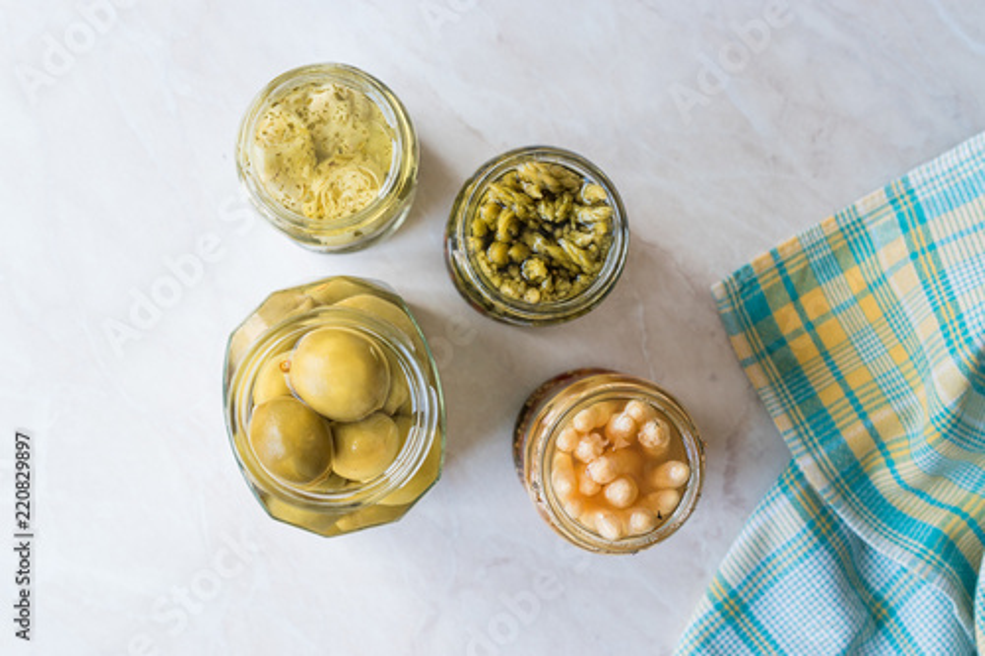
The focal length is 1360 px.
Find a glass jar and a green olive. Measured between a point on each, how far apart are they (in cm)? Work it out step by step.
Glass jar: at (410, 416), depth ≈ 49.7 cm
Green olive: at (339, 375), depth ≈ 46.9 cm
Difference across the image ≈ 2.8 cm
Depth difference = 49.7 − 46.9 = 2.8 cm
Total distance = √(difference across the image² + depth difference²) = √(2.8² + 2.8²) = 4.0 cm
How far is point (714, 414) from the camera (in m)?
0.592
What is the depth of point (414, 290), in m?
0.576
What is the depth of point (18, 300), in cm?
58.2
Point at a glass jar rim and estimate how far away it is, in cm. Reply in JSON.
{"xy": [416, 396], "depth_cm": 49.6}
